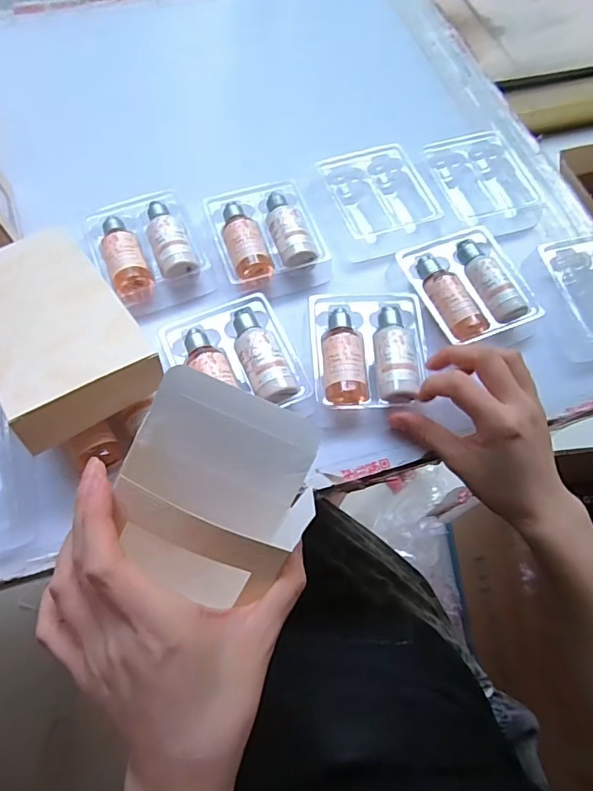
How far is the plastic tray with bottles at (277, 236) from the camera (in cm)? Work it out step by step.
Edges: (251, 187), (288, 295)
True size ≈ 9.7 cm
Size in the image = √((288 - 251)² + (295 - 187)²) = 114 px
Focal length ≈ 470 px
Distance = focal length × true size / size in the image = 470 × 9.7 / 114 = 40.0 cm
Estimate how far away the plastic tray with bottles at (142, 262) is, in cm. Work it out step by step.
Edges: (126, 200), (166, 309)
True size ≈ 9.7 cm
Size in the image = √((166 - 126)² + (309 - 200)²) = 116 px
Distance = focal length × true size / size in the image = 470 × 9.7 / 116 = 39.3 cm
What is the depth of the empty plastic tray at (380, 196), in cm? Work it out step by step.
Edges: (358, 151), (394, 254)
True size ≈ 9.8 cm
Size in the image = √((394 - 358)² + (254 - 151)²) = 109 px
Distance = focal length × true size / size in the image = 470 × 9.8 / 109 = 42.3 cm
